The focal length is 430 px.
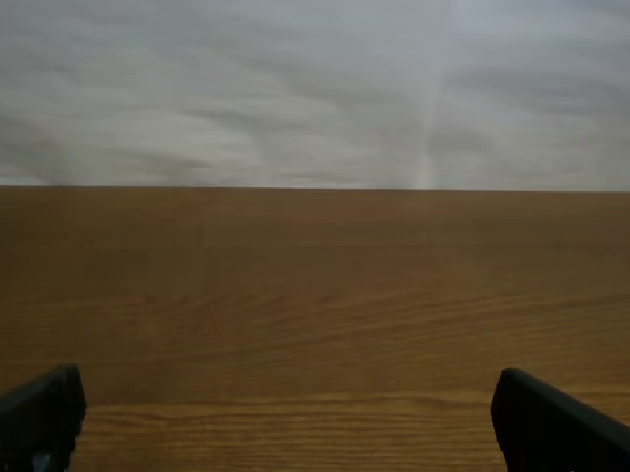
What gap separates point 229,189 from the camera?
2.029 ft

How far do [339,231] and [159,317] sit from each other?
24.9 cm

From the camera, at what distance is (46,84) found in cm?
52.2

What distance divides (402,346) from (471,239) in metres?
0.235

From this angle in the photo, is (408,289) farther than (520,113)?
No

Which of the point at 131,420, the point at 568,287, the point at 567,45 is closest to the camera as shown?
the point at 131,420

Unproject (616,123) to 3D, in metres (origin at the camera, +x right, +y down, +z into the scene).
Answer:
(0.449, -0.168, 0.664)

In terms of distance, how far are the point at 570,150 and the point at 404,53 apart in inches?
12.29

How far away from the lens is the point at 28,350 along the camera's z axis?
0.323 m

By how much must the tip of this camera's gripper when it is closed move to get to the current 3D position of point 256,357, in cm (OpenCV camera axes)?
(-4.1, 6.2, 24.4)

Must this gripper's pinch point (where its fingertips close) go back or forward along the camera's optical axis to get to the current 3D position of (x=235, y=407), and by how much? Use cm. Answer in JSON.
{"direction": "forward", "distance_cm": 20.1}

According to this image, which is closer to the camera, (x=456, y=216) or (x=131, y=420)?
(x=131, y=420)

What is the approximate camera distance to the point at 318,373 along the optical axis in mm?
333

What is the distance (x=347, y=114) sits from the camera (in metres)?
0.602

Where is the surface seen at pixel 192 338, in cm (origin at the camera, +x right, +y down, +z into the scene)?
(-10.4, 8.7, 35.1)

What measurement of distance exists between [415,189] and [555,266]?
232 millimetres

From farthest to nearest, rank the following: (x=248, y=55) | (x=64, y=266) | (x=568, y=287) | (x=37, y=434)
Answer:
(x=248, y=55)
(x=568, y=287)
(x=64, y=266)
(x=37, y=434)

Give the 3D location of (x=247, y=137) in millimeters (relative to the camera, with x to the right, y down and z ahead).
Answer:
(-96, -140, 597)

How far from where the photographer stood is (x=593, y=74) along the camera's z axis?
2.033 feet

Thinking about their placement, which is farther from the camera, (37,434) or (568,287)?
(568,287)

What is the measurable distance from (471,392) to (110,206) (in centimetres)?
47.0

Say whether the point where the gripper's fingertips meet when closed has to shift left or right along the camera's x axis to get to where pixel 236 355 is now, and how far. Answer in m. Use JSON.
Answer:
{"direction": "left", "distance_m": 0.057}

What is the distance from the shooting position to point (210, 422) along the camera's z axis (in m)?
0.285

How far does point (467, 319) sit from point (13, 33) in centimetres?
61.0

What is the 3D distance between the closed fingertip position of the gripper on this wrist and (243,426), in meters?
0.214

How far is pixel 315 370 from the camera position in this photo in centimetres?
33.4

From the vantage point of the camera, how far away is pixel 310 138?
0.612 metres
